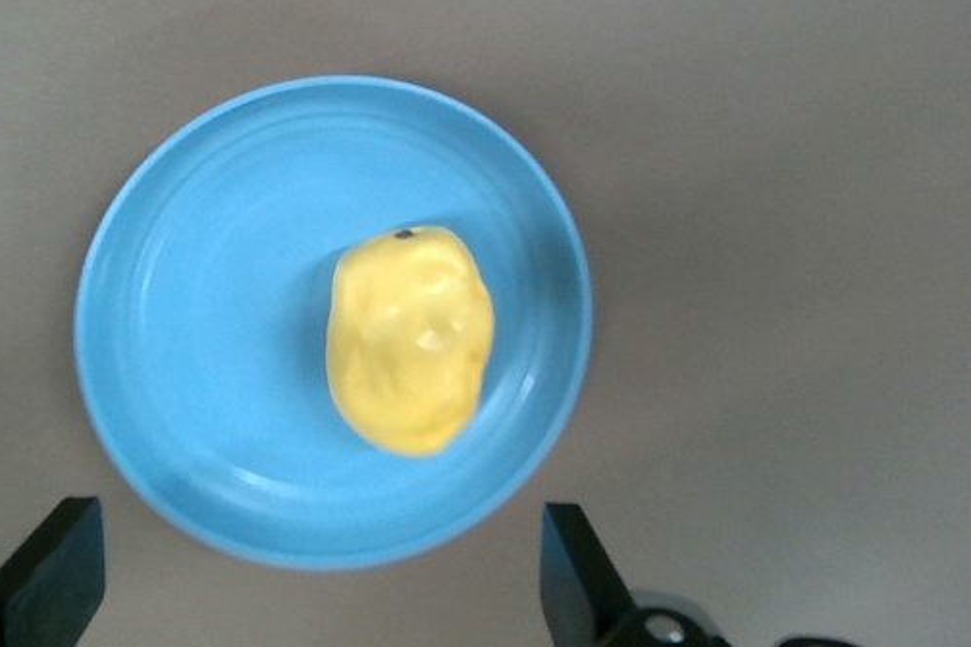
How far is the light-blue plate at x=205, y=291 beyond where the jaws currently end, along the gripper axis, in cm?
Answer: 13.2 cm
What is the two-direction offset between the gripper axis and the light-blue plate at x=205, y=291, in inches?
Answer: left by 2.2 in and up by 1.1 in
